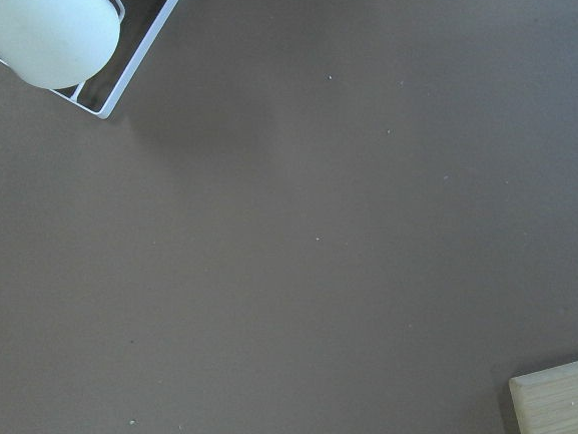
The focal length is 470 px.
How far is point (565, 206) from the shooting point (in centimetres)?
37.8

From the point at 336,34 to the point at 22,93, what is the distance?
0.260m

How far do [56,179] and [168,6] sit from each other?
166 millimetres

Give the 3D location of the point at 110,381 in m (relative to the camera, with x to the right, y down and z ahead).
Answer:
(-0.140, 0.129, 0.371)

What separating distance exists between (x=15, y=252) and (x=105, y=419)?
15.0 cm

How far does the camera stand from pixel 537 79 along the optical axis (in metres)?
0.382

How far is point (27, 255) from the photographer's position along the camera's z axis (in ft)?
1.231

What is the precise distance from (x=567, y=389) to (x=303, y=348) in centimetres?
21.0

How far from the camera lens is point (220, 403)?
371mm

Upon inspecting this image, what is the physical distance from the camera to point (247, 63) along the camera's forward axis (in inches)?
15.05

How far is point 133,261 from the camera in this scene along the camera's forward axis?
37.5cm

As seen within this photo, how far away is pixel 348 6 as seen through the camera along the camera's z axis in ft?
1.261

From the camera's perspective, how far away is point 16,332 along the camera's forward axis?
373 mm

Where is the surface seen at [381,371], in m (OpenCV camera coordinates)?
(0.074, 0.123, 0.372)

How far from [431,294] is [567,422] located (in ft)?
0.469

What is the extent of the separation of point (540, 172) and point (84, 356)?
1.300ft

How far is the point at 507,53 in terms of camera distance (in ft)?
1.257

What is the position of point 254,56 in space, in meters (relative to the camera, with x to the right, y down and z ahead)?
(-0.028, -0.132, 0.382)
